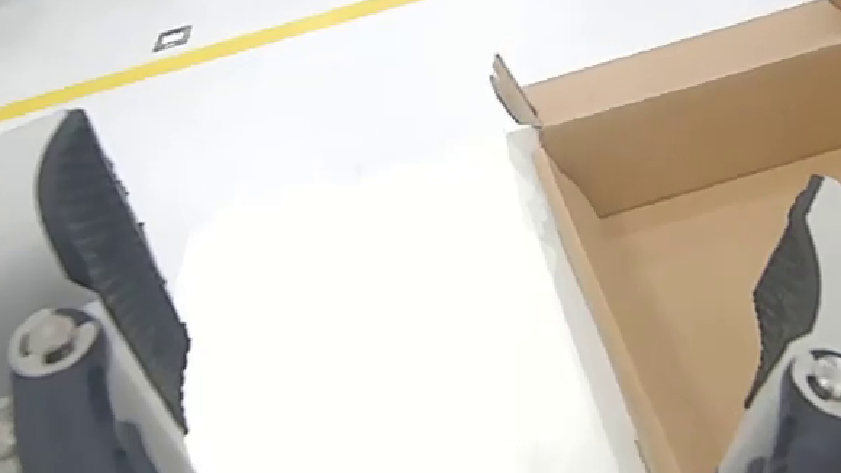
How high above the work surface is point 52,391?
26.7 centimeters

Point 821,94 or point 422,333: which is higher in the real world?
point 821,94

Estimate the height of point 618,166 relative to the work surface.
2.7 centimeters

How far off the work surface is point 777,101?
3.5 centimeters

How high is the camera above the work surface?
32.5 centimeters

